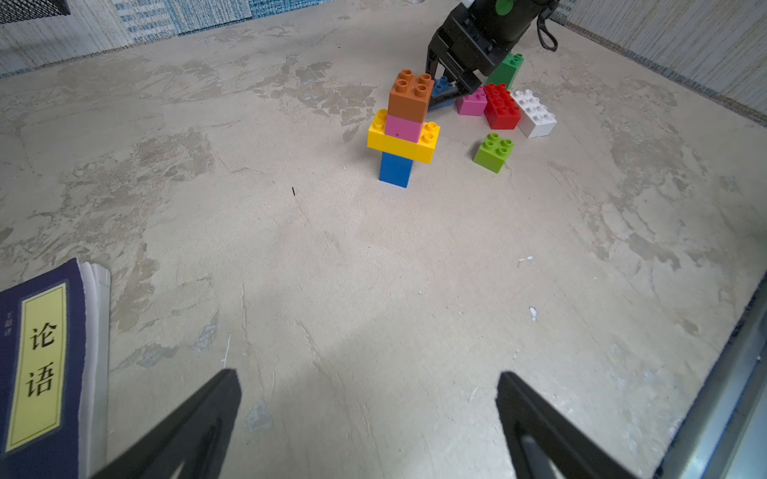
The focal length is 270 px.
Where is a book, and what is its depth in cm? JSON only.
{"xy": [54, 310], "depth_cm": 18.9}
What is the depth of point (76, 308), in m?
0.191
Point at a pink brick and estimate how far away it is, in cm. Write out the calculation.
Pixel: (472, 103)
Edge pixels: (458, 112), (486, 99)
Apparent size = sqrt((486 - 458)^2 + (112 - 99)^2) = 31 px
Physical size ≈ 3.9 cm
Depth = focal length * physical size / apparent size = 270 * 3.9 / 31 = 34.0 cm
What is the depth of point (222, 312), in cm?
21.0
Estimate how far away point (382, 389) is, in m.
0.189
